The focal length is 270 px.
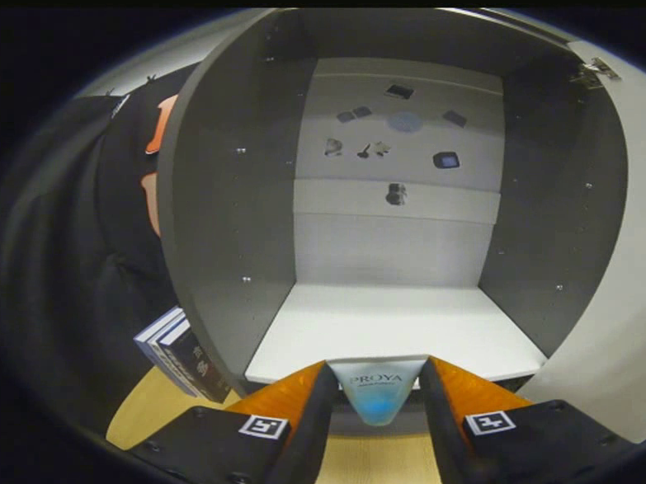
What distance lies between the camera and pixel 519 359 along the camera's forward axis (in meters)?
0.256

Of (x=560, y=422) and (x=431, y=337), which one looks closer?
(x=560, y=422)

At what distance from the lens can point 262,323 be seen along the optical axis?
13.48 inches

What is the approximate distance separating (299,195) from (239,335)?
11.88 inches

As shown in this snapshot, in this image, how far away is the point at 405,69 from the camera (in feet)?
1.318

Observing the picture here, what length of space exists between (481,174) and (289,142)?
35.0 cm

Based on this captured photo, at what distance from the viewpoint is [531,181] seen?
1.036 feet

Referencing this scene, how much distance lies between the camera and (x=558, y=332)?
225 millimetres

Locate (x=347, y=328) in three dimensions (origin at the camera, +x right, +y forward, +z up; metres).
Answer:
(0.033, 0.368, -0.142)

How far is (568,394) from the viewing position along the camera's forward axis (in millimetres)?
152

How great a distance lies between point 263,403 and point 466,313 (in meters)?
0.407

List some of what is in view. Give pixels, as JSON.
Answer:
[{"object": "wooden tabletop", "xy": [370, 475]}]

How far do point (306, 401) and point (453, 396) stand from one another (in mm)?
66

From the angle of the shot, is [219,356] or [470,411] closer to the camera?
[470,411]

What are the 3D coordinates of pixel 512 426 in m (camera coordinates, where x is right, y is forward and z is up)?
(0.059, 0.051, -0.069)

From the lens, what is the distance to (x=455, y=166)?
0.437 metres

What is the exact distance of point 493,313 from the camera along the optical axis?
0.383 m

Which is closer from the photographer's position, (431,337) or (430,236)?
(431,337)
